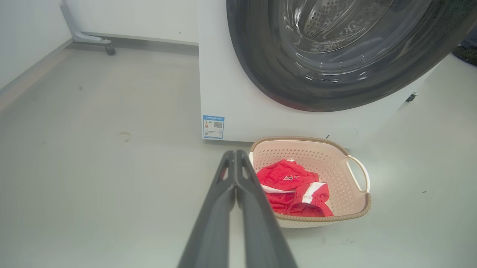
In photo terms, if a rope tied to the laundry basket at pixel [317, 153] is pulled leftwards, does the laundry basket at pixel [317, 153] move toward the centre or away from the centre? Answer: toward the centre
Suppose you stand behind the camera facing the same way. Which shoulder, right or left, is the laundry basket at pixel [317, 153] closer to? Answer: right
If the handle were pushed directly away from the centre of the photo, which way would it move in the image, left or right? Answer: right
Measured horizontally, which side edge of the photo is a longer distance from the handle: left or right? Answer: left
